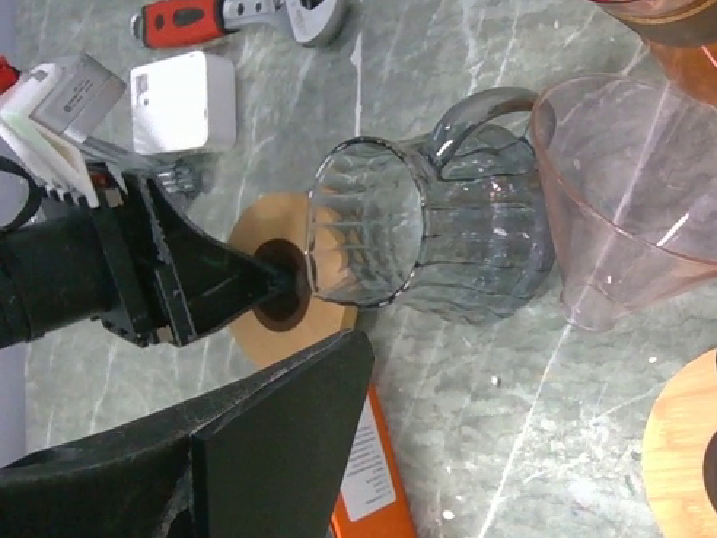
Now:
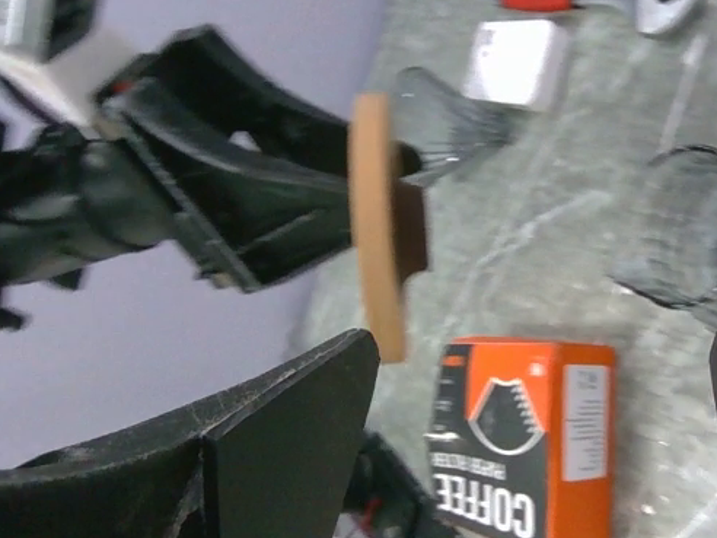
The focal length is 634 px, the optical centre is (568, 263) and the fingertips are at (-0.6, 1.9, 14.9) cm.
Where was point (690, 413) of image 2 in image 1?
[457, 406]
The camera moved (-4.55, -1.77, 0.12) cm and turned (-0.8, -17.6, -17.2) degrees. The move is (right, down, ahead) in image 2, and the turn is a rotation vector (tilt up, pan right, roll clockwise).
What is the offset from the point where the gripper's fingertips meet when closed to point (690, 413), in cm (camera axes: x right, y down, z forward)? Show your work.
Same point in image 1: (457, 406)
Lens distortion: small
With the camera's turn undone = (457, 406) rotated by (0.8, 17.6, 17.2) degrees = (615, 385)
Parallax in x = 615 - 690 = -75 px
Pixels from centre = 615 - 568 = 47 px
Depth = (focal length * move right - pixels from centre * move ahead) / parallax = (634 * (-4.55) - 47 * 0.12) / (-75) = (-2884.7 - 5.64) / (-75) = -2890.34 / (-75) = 38.5 cm
Right of the camera = (x - centre x) * depth / focal length = (690 - 568) * 38.5 / 634 = 7.4 cm
Down from the camera = (y - centre y) * depth / focal length = (413 - 263) * 38.5 / 634 = 9.1 cm
Offset = (right, down, depth) - fingertips = (7.4, 9.1, 38.5) - (-0.6, 1.9, 14.9) = (8.0, 7.2, 23.6) cm
Between the fingers? no
